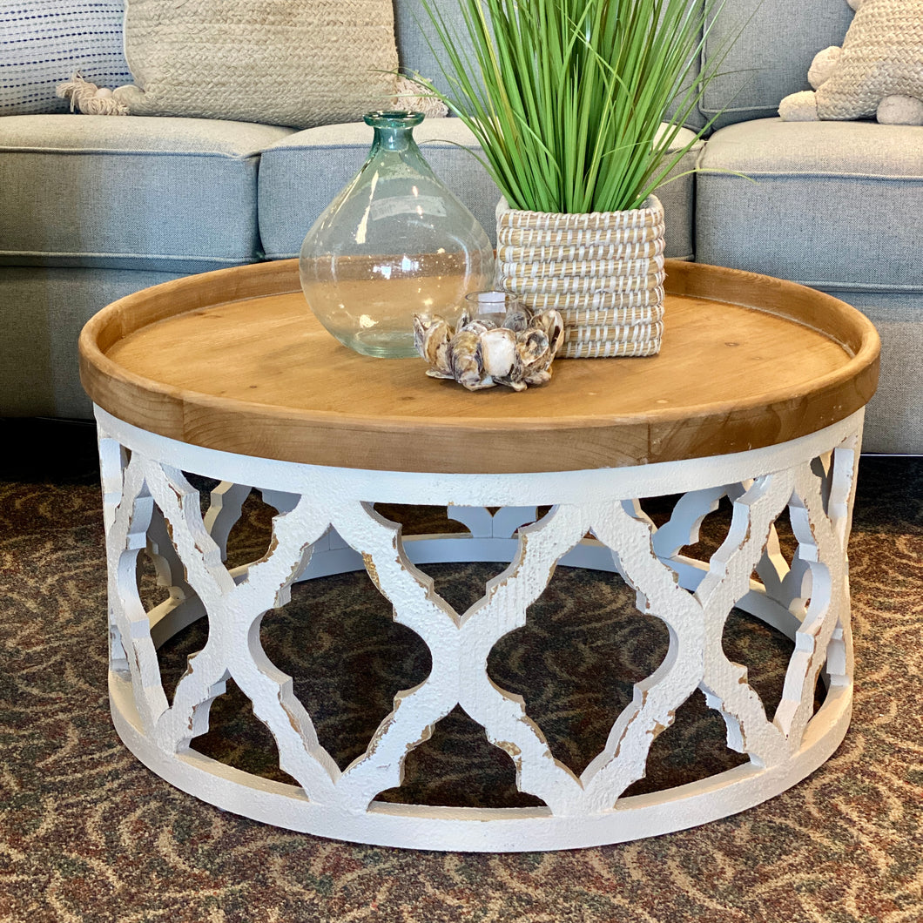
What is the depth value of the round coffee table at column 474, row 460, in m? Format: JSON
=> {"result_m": 1.66}
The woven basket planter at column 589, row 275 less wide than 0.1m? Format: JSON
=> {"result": false}
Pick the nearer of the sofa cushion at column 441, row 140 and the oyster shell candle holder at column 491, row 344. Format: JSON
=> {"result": "oyster shell candle holder"}
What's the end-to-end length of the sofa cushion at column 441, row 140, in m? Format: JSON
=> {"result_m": 0.65}
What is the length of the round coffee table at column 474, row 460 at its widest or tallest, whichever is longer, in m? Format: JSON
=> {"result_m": 0.75}
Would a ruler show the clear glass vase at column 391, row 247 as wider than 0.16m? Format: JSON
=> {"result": true}
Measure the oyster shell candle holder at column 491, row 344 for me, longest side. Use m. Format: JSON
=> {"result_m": 0.15}
